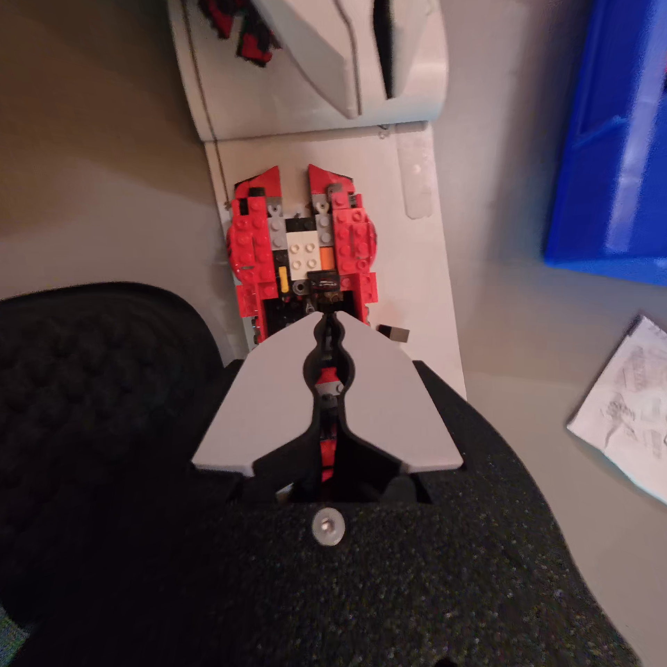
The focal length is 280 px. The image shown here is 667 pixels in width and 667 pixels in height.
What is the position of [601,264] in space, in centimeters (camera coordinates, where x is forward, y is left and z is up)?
(14.5, -13.8, 3.6)

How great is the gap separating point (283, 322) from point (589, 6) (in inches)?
10.45

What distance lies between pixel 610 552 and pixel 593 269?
8.32 inches

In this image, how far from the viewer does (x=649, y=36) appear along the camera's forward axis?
0.121 metres

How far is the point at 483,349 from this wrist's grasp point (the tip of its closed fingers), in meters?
0.107

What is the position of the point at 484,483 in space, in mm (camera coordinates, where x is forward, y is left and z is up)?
(60, -32, -32)

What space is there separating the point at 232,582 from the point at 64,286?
0.172 meters

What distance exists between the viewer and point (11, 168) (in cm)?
13.7

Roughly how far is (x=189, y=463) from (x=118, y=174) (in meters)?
0.158

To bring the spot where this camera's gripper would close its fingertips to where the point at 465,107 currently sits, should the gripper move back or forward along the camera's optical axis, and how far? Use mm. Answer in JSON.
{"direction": "forward", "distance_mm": 21}

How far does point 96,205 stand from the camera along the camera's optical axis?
144mm

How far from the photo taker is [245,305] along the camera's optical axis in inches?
5.41

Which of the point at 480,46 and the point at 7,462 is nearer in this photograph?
the point at 7,462

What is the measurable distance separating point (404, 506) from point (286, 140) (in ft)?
0.569

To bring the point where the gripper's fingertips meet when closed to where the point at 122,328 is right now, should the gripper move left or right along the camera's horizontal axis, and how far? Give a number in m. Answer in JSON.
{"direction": "left", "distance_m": 0.100}

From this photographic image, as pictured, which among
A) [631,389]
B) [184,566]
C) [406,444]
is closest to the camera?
[184,566]

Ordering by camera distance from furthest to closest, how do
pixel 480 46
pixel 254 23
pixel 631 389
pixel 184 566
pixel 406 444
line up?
pixel 631 389
pixel 480 46
pixel 254 23
pixel 406 444
pixel 184 566

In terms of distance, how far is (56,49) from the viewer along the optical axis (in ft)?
0.445

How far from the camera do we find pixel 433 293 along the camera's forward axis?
17.2 cm

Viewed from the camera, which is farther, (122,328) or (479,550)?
(122,328)

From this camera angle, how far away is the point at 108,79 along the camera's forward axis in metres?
0.140

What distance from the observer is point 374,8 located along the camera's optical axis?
0.093m

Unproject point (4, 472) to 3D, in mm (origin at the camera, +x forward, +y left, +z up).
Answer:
(131, 154, -65)

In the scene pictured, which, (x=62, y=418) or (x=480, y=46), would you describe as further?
(x=480, y=46)

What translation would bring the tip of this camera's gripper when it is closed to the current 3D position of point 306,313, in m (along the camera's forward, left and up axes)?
(0.006, 0.013, 0.001)

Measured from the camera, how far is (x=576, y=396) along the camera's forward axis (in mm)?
193

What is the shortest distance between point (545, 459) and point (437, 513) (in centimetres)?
19.8
